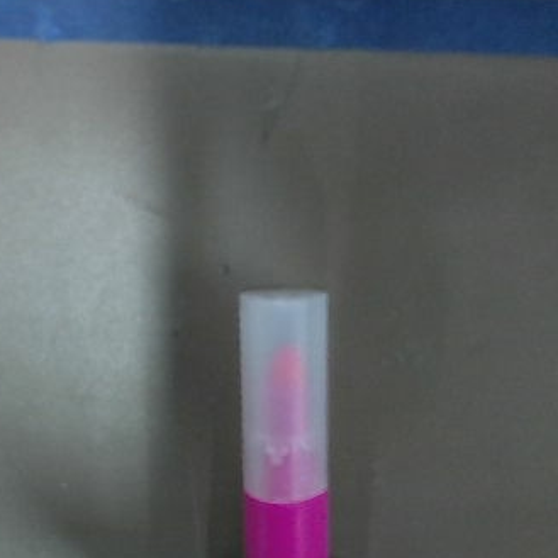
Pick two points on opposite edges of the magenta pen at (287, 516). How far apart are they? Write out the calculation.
Real size: about 1.5 cm
Edges: (244, 516), (327, 516)
Apparent size = 327 - 244 = 83 px
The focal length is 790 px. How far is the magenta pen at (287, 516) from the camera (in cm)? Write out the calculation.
Depth = focal length * real size / apparent size = 790 * 1.5 / 83 = 14.3 cm
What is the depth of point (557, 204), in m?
0.144
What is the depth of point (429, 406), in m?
0.150
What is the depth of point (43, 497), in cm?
15.2
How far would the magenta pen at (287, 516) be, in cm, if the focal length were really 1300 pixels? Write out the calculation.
Depth = focal length * real size / apparent size = 1300 * 1.5 / 83 = 23.5 cm
